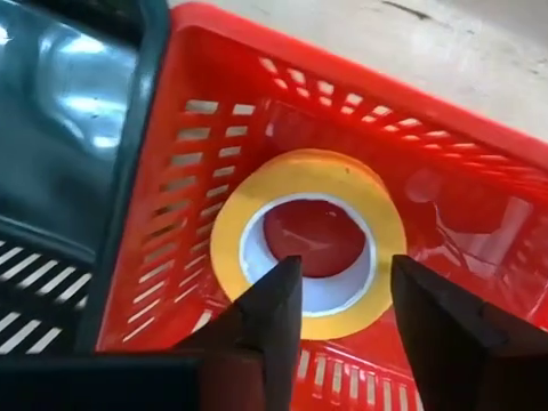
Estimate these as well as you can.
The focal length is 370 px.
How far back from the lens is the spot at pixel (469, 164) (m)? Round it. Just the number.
0.11
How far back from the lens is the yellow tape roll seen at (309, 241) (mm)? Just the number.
137
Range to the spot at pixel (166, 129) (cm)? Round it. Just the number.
9
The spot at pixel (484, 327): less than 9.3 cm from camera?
yes
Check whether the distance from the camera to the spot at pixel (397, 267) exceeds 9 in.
no
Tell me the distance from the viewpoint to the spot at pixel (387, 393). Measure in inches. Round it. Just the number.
5
